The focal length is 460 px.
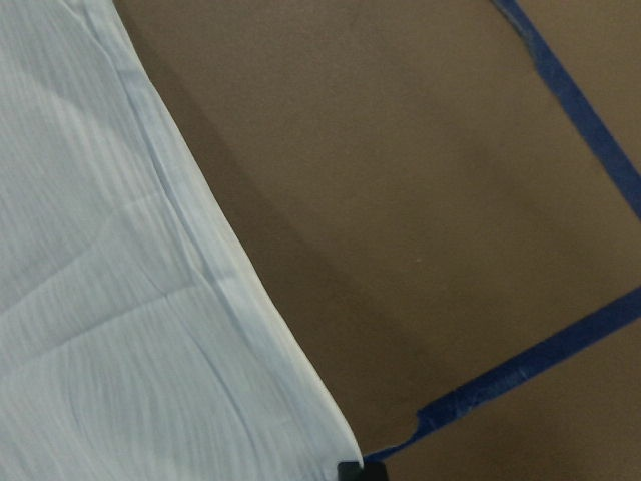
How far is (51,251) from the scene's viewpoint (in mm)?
205

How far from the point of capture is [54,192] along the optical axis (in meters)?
0.207

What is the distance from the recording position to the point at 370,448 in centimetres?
18.6

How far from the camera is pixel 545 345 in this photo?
0.182 meters

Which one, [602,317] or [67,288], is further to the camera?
[67,288]

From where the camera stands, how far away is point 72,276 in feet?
0.661

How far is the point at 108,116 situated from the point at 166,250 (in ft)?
0.221

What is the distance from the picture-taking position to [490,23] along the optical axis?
0.660 ft

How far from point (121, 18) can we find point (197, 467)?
208 millimetres

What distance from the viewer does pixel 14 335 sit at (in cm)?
20.3

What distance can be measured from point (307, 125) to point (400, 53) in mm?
51

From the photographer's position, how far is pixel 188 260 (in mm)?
194

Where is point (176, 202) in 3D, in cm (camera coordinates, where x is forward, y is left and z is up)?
(19.9, 6.2, 1.5)

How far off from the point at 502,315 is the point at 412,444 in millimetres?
63

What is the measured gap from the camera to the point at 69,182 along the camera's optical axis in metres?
0.206

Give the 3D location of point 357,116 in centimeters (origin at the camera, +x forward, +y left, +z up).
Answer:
(20.4, -1.5, 5.4)

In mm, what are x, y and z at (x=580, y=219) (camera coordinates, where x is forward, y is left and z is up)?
(187, -104, 8)

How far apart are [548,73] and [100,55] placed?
0.653 feet

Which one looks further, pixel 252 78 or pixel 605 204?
pixel 252 78

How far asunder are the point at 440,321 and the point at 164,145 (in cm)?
14.0
